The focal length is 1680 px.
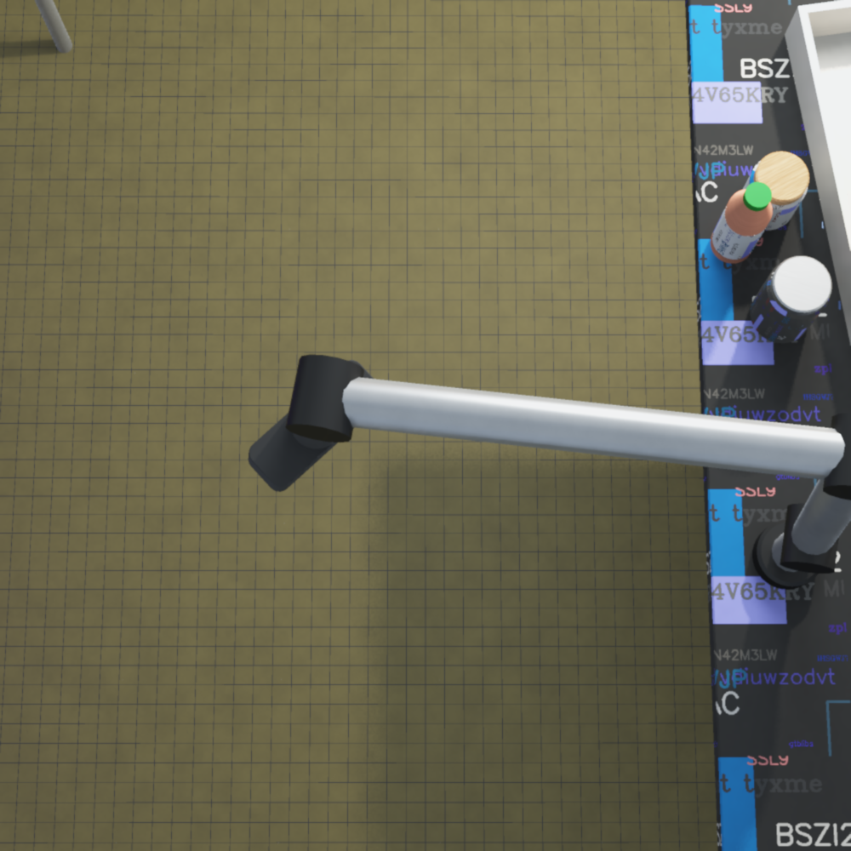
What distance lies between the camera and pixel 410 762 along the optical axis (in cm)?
273.0

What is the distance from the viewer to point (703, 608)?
2789mm

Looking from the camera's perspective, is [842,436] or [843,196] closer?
[842,436]

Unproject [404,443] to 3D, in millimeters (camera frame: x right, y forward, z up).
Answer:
(-35, 2849, -31)

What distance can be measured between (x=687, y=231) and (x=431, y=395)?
62.29 inches

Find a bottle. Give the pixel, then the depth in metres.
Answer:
[742, 223], 1.896 metres

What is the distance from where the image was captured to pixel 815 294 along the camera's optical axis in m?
1.88

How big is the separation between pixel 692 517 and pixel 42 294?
1.18m

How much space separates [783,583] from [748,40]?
2.235ft

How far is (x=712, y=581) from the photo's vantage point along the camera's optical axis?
1.93 meters

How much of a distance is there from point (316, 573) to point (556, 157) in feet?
2.78

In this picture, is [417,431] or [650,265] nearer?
[417,431]

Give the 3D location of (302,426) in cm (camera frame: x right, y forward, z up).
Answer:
(-10.7, 146.0, -0.1)

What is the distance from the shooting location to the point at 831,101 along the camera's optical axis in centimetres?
205.8

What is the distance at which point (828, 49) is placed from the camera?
6.804 feet

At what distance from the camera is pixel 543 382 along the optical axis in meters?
2.88

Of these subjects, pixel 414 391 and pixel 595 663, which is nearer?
pixel 414 391

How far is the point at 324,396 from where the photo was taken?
145.3 centimetres
